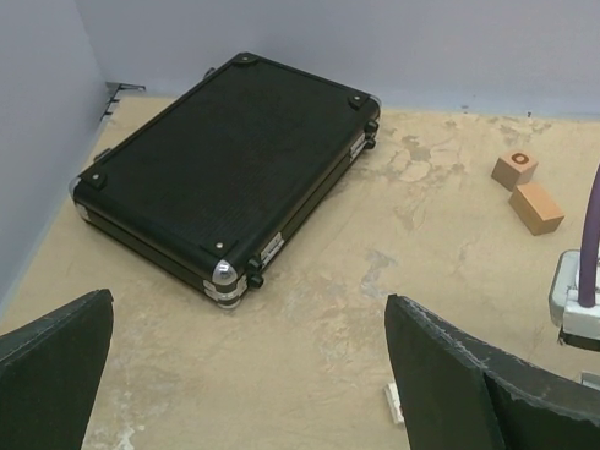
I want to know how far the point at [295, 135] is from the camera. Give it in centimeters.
50

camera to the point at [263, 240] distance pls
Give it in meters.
0.42

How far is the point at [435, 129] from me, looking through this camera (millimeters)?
606

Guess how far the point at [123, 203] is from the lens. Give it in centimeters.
44

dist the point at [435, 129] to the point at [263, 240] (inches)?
12

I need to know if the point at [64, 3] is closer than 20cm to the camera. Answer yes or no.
No.

